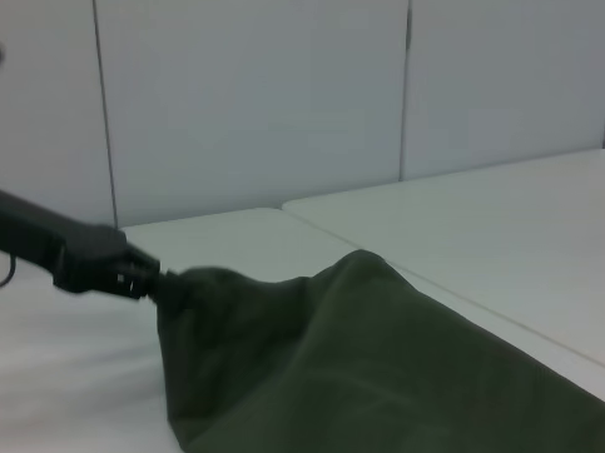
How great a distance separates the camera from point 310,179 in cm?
91.8

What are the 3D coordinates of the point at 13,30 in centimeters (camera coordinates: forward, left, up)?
(70.5, 26.7, 18.1)

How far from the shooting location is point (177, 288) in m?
0.519

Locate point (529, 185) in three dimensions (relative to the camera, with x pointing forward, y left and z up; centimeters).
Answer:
(97.7, -28.6, 5.1)

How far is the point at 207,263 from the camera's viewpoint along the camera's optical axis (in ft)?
2.363

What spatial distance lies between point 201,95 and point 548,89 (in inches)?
19.86

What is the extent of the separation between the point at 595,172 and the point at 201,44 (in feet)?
1.865

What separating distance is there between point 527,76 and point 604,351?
563 millimetres

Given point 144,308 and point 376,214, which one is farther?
point 376,214

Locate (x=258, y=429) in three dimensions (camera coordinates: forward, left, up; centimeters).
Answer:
(44.8, 2.6, -12.1)

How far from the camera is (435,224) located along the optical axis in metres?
0.835

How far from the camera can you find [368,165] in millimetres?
953

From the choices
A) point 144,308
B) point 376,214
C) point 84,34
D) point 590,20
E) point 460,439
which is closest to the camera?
point 460,439

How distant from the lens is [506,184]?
98.3 centimetres

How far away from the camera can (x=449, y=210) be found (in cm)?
88.0

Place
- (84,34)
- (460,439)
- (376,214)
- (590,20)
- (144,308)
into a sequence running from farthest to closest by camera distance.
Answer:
(590,20)
(376,214)
(84,34)
(144,308)
(460,439)

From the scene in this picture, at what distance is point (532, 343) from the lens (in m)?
0.562

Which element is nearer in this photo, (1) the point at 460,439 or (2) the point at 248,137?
(1) the point at 460,439

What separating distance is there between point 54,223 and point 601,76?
86.4cm

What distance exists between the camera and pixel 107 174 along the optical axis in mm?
796

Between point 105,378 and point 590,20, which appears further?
point 590,20

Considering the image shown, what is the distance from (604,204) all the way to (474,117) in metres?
0.203

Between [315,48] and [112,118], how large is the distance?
241mm
